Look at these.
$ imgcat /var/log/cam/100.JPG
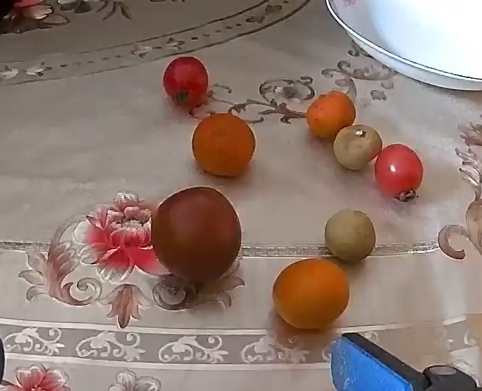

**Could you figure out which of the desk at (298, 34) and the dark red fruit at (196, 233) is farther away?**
The desk

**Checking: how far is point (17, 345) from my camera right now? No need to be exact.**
About 20 cm

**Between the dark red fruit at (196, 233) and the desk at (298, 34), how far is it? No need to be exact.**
About 25 cm

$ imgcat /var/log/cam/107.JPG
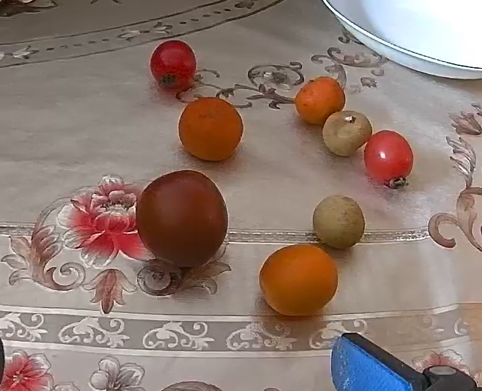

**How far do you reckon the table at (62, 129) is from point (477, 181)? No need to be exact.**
About 26 cm

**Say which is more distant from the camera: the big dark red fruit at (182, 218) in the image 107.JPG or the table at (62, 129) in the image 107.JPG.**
The table

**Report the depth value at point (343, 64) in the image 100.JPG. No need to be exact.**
About 37 cm

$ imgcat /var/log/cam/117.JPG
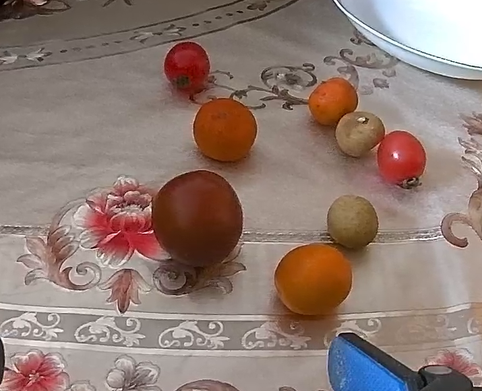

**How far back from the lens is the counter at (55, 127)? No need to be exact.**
About 29 cm

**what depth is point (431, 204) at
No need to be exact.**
About 27 cm

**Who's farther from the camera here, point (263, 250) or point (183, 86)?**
Point (183, 86)

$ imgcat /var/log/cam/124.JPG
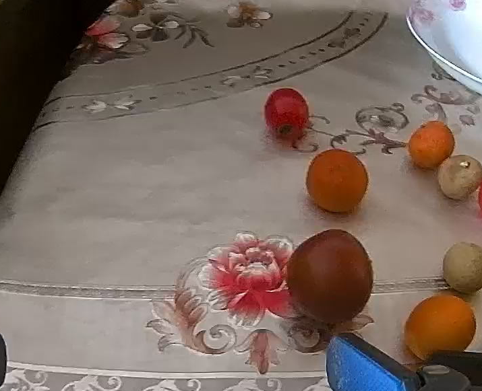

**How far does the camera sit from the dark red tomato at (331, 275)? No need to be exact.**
About 22 cm

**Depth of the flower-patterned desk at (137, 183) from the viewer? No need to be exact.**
About 30 cm

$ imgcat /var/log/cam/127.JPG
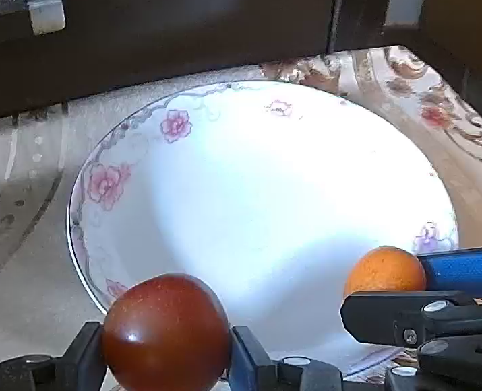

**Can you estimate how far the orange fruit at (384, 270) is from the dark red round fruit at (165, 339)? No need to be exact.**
About 9 cm

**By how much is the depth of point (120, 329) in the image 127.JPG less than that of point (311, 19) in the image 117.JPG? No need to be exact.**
27 cm

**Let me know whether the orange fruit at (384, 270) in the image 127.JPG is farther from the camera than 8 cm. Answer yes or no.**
Yes

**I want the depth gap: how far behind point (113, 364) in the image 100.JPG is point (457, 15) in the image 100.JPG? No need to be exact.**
About 21 cm

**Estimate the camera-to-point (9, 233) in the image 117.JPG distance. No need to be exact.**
About 24 cm

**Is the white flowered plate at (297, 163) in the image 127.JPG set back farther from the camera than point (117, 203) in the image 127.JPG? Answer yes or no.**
Yes

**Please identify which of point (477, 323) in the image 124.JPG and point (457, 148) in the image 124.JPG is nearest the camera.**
Point (477, 323) in the image 124.JPG

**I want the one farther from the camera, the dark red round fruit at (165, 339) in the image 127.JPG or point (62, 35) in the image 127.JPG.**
Point (62, 35) in the image 127.JPG

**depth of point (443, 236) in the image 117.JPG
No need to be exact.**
About 26 cm

